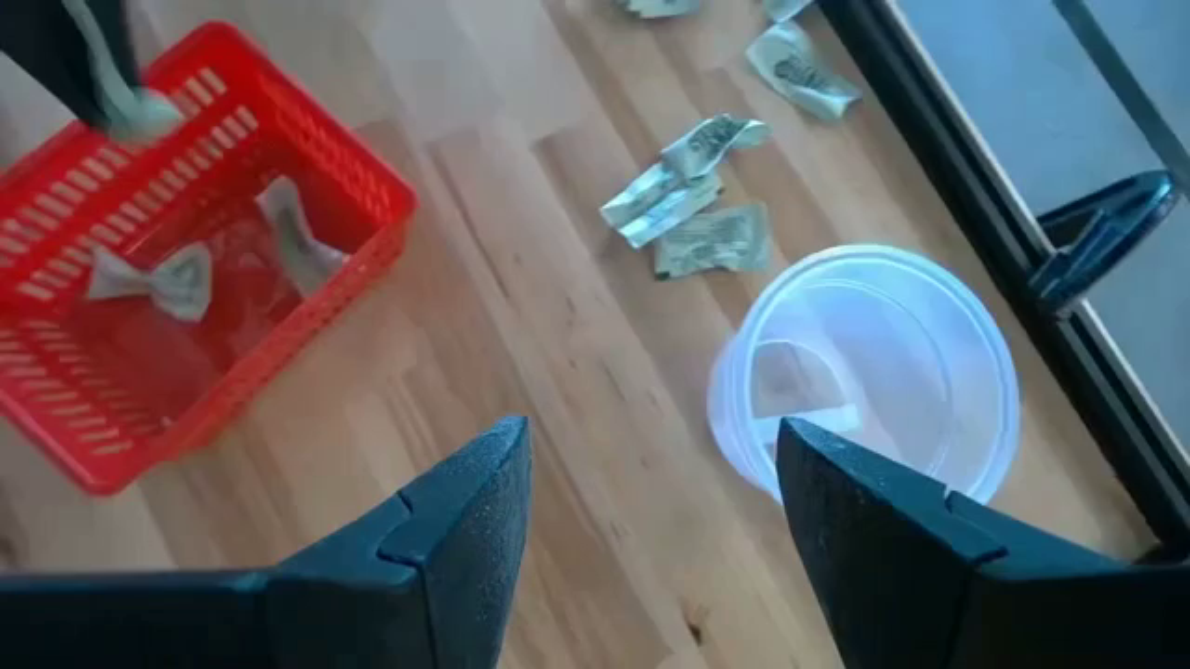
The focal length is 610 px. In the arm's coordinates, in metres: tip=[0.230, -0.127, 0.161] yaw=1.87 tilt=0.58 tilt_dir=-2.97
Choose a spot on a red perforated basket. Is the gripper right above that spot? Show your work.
Red perforated basket: pixel (125, 381)
Going straight down, the gripper lands at: (597, 456)
Error right in the image ≈ -0.206 m
Error up in the image ≈ 0.030 m
Image right, in the arm's axes = (cos(yaw), sin(yaw)) = (cos(1.87), sin(1.87)) = (-0.295, 0.956)
Image up, in the arm's axes = (-sin(yaw), cos(yaw)) = (-0.956, -0.295)
Move = error right * image right + error up * image up = -0.206 * (-0.295, 0.956) + 0.030 * (-0.956, -0.295) = (0.032, -0.206) m
New position = tip + move = (0.230, -0.127) + (0.032, -0.206) = (0.262, -0.333) m
Distance to move = sqrt(0.032^2 + (-0.206)^2) = 0.208 m
Lined up (within 0.02 m)? 0.208 >= 0.02, so no
